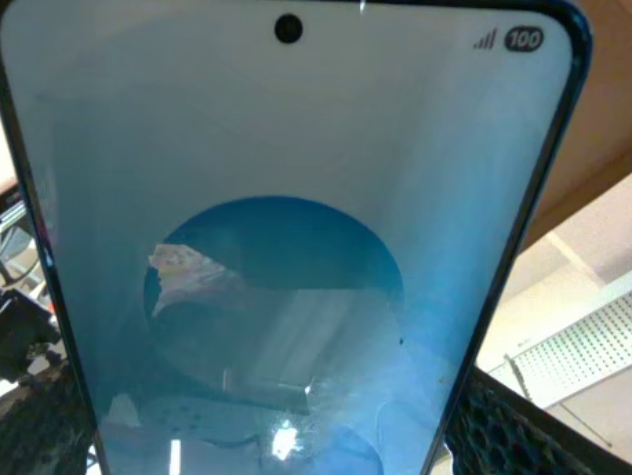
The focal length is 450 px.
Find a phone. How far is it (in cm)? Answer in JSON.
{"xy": [283, 136], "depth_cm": 6.7}
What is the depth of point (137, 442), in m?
0.101
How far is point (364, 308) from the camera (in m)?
0.083
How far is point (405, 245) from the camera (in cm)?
7.7
